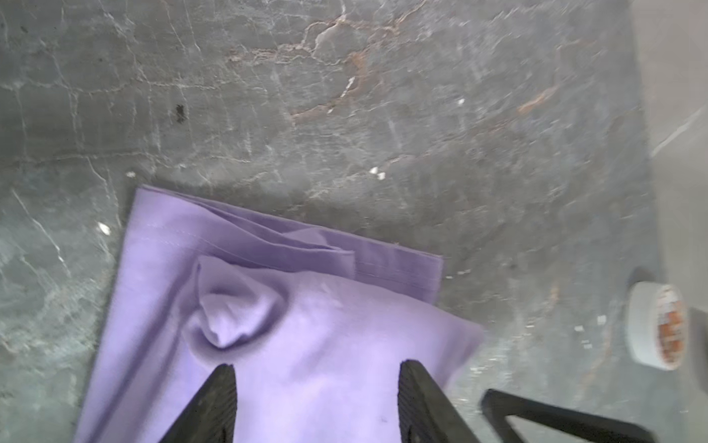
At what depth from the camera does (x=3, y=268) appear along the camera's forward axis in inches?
5.07

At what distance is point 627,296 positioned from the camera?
0.440 m

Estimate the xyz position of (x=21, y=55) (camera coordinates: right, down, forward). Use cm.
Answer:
(-14.8, -6.9, 13.0)

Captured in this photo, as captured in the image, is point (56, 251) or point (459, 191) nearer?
point (56, 251)

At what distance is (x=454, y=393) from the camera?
0.276m

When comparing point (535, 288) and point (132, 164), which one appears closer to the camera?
point (132, 164)

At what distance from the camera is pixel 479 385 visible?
0.963ft

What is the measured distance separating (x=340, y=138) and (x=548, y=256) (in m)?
0.251

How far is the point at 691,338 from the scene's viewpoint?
0.544 metres

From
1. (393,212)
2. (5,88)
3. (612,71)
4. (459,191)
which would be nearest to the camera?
(5,88)

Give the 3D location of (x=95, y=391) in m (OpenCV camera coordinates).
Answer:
(-0.118, 0.072, 0.148)

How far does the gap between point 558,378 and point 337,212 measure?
0.283 metres

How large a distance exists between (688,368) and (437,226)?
49.9 centimetres

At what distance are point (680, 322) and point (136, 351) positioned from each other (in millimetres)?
588

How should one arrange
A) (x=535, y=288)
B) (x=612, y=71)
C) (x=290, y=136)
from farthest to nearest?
(x=612, y=71)
(x=535, y=288)
(x=290, y=136)

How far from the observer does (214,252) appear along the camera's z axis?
0.176m

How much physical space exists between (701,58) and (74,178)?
2.297 feet

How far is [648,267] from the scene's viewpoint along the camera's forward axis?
18.79 inches

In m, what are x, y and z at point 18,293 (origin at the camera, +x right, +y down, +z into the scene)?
(-0.143, 0.029, 0.132)

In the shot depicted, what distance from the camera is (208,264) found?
16.9 centimetres

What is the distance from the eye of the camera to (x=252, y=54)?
18.9 centimetres

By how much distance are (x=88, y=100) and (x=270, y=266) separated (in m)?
0.120

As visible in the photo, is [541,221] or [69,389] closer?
[69,389]
